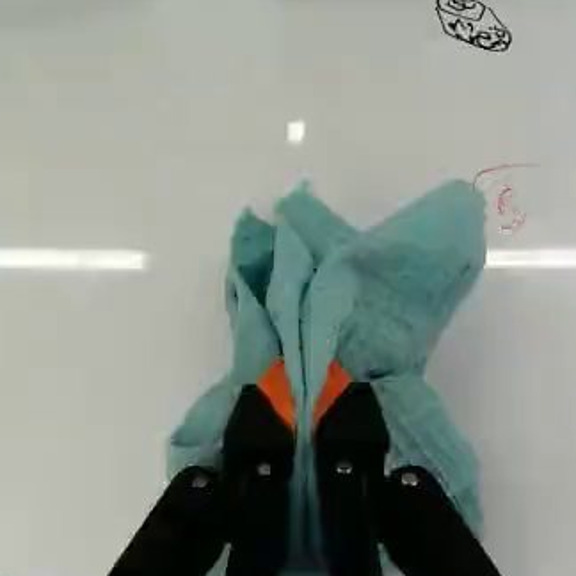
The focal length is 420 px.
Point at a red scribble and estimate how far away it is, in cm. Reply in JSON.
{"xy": [511, 212], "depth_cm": 28.9}
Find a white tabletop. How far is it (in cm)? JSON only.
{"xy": [38, 409], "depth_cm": 26.1}
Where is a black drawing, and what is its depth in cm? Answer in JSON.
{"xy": [475, 25], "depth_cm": 34.8}
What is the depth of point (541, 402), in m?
0.245
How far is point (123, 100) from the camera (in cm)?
34.5
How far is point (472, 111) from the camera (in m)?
0.319
